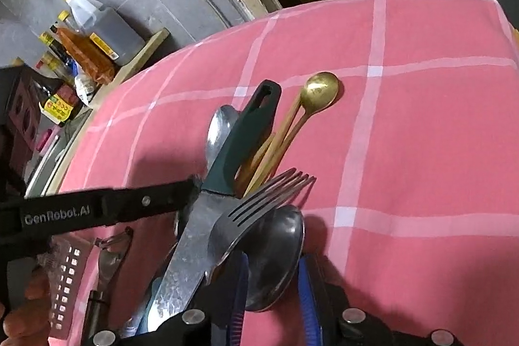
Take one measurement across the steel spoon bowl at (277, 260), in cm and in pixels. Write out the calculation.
Actual span ~ 3.7 cm
Opposite edges: (264, 214), (280, 296)
Span in pixels = sqrt((280 - 264)**2 + (296 - 214)**2) = 84 px
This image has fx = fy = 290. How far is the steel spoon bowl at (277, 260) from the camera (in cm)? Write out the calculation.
Depth = focal length * actual span / span in pixels = 290 * 3.7 / 84 = 12.8 cm
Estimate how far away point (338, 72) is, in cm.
18.1
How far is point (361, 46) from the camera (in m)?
0.184
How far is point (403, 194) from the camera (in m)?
0.120
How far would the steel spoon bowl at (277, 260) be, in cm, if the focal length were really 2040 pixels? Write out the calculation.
Depth = focal length * actual span / span in pixels = 2040 * 3.7 / 84 = 89.9 cm
